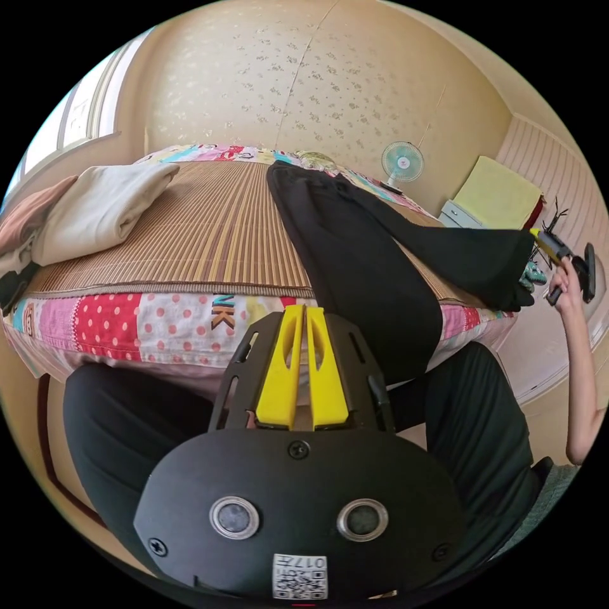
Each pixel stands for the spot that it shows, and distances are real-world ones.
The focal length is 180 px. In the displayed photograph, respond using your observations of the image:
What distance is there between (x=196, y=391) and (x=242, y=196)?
42.9 centimetres

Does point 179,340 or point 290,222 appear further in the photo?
point 290,222

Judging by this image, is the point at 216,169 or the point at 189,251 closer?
the point at 189,251

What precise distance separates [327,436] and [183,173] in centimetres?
84.9

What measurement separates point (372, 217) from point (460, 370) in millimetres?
492

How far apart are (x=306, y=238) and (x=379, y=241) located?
190 millimetres

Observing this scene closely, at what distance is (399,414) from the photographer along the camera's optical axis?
1.690 feet

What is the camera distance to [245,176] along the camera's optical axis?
0.506m

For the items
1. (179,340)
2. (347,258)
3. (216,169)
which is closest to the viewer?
(179,340)

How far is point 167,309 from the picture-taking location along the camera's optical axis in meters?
0.157

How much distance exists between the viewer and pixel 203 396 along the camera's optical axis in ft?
0.781

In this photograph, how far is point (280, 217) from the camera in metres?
0.339

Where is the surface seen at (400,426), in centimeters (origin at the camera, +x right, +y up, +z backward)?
(34.4, -41.8, -51.7)

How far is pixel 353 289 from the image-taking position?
241 mm

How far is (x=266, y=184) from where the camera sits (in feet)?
1.584

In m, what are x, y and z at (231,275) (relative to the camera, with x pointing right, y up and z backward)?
(-0.090, 0.043, -0.200)

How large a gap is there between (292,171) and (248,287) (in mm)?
695

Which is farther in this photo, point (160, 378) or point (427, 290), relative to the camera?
point (427, 290)

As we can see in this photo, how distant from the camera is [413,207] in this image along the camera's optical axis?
1097 millimetres

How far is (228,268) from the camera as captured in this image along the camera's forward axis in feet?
0.680

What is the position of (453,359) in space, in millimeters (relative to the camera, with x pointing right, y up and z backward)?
(399, -128, -374)

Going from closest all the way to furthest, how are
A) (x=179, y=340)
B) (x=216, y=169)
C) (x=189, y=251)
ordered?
1. (x=179, y=340)
2. (x=189, y=251)
3. (x=216, y=169)

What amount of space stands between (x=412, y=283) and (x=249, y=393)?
0.337 m
